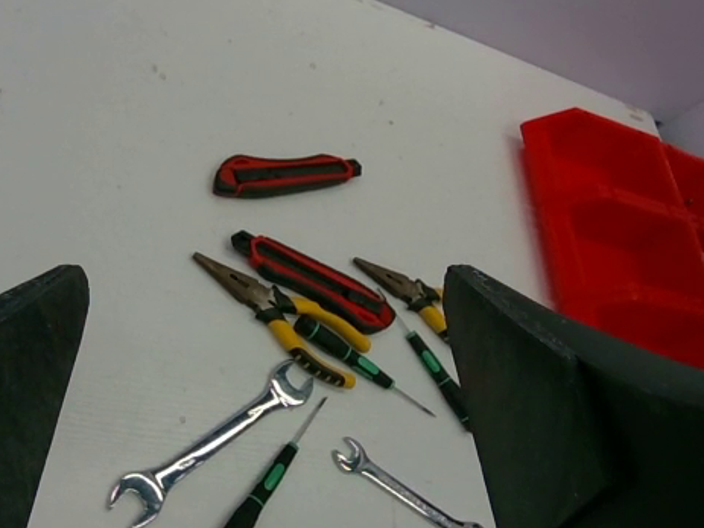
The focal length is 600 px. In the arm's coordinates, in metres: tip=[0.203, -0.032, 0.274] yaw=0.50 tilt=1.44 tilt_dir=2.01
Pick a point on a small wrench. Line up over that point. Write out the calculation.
Small wrench: pixel (414, 498)
Spot straight below the gripper: (90, 453)
Offset right in the picture ≈ 0.247 m
Offset up in the picture ≈ -0.017 m
Picture right, in the arm's axes = (cos(yaw), sin(yaw)) = (cos(0.50), sin(0.50)) = (0.878, 0.479)
Picture up, in the arm's axes = (-sin(yaw), cos(yaw)) = (-0.479, 0.878)
Move = offset right × picture right + offset up × picture up = 0.247 × (0.878, 0.479) + (-0.017) × (-0.479, 0.878) = (0.225, 0.103) m
New position = tip + move = (0.203, -0.032) + (0.225, 0.103) = (0.428, 0.071) m
Length of the move = √(0.225² + 0.103²) = 0.247 m
Lined up before moving (within 0.02 m)? 0.247 ≥ 0.02, so no
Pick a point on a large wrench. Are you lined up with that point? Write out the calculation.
Large wrench: pixel (206, 448)
Spot straight below the gripper: (90, 453)
Offset right in the picture ≈ 0.076 m
Offset up in the picture ≈ 0.008 m
Picture right, in the arm's axes = (cos(yaw), sin(yaw)) = (cos(0.50), sin(0.50)) = (0.878, 0.479)
Picture up, in the arm's axes = (-sin(yaw), cos(yaw)) = (-0.479, 0.878)
Move = offset right × picture right + offset up × picture up = 0.076 × (0.878, 0.479) + 0.008 × (-0.479, 0.878) = (0.063, 0.043) m
New position = tip + move = (0.203, -0.032) + (0.063, 0.043) = (0.266, 0.011) m
Length of the move = √(0.063² + 0.043²) = 0.076 m
Lined up (within 0.02 m)? 0.076 ≥ 0.02, so no
